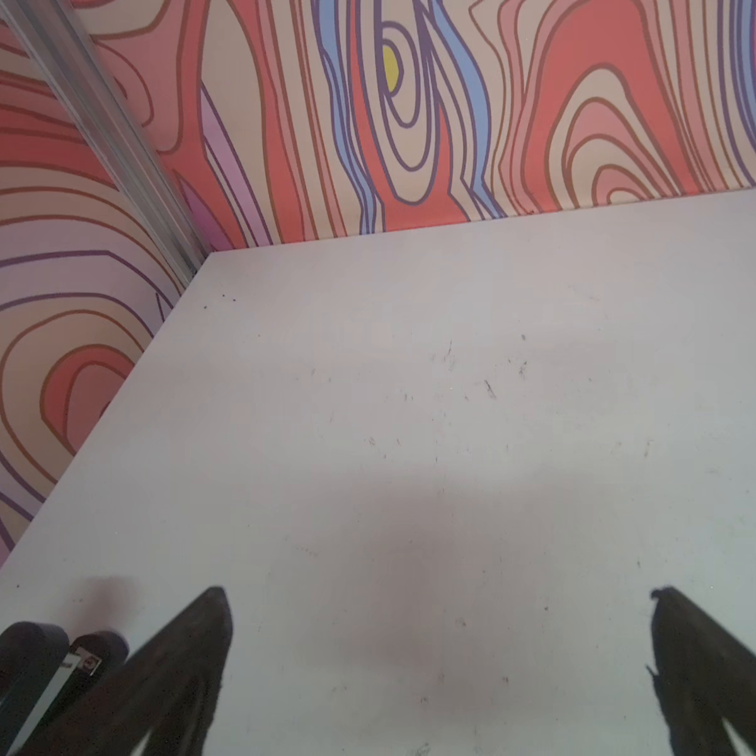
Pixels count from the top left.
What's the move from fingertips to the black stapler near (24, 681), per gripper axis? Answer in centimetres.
left: 17.6; down: 10.5; forward: 4.3

